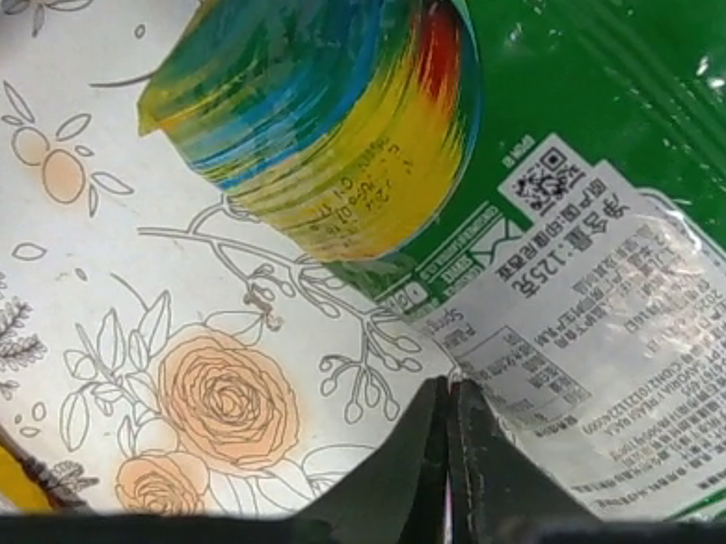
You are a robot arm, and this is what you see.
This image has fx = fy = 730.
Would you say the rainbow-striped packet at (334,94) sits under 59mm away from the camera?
No.

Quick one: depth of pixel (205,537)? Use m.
Approximately 0.034m.

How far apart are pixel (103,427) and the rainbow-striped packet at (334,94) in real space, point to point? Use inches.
Approximately 5.2in.

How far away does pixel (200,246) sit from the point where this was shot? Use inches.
Approximately 6.8in.

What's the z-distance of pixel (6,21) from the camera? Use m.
Approximately 0.170m.

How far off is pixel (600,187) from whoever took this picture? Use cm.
Approximately 10.4cm.

